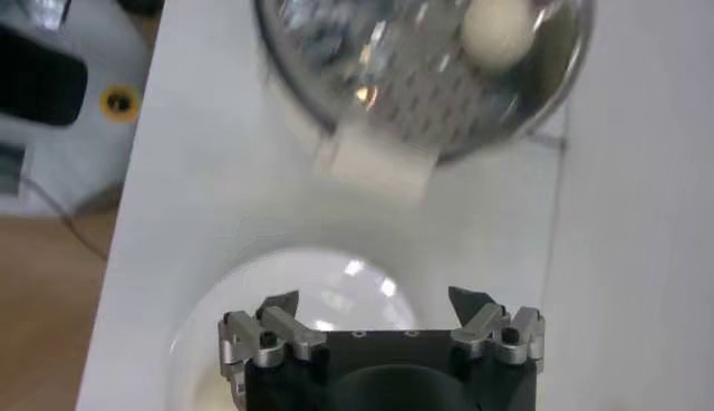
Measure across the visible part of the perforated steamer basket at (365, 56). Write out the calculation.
True size ≈ 24.8 cm
Opposite edges: (282, 80), (573, 80)
Apparent size = 573 − 282 = 291 px
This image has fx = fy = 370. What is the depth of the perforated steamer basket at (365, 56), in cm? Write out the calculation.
Distance from the camera = focal length × true size ÷ apparent size = 370 × 24.8 ÷ 291 = 31.5 cm
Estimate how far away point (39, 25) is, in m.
0.790
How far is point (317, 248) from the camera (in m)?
0.466
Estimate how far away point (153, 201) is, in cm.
41.7
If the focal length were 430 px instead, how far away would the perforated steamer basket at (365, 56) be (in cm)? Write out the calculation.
Distance from the camera = focal length × true size ÷ apparent size = 430 × 24.8 ÷ 291 = 36.6 cm
